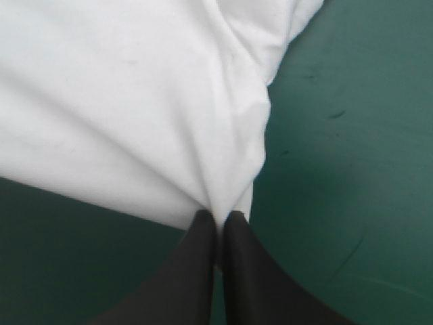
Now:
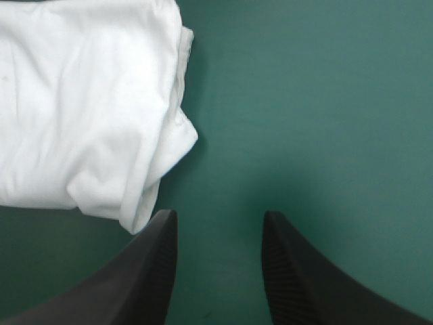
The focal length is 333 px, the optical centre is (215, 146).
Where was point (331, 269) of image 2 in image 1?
on the gripper
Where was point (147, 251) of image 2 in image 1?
on the gripper
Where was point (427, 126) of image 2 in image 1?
out of view
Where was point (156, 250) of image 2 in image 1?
on the gripper
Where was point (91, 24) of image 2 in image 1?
out of view
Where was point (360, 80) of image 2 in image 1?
out of view
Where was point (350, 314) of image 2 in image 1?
on the gripper
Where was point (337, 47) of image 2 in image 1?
out of view
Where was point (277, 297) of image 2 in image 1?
on the gripper
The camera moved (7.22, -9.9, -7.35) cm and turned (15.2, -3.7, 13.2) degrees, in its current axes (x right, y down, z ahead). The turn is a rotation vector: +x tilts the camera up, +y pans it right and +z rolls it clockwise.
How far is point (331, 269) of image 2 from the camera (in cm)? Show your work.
Match in image 1: it moves with the camera, so can't triangulate
Estimated depth: about 8.2 cm
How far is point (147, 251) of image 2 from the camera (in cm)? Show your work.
Match in image 1: it moves with the camera, so can't triangulate
Estimated depth: about 8.8 cm
